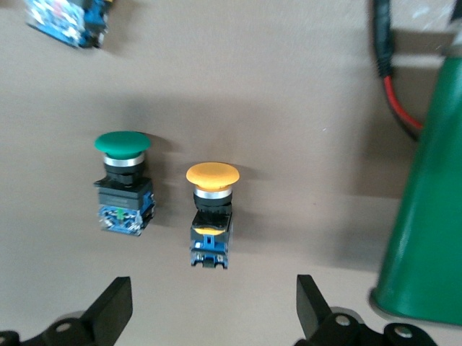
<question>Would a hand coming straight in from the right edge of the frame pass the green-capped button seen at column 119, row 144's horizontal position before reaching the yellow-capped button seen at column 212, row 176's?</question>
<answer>No.</answer>
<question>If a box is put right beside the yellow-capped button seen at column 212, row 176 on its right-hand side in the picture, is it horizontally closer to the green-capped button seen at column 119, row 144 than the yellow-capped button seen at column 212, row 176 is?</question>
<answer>No.</answer>
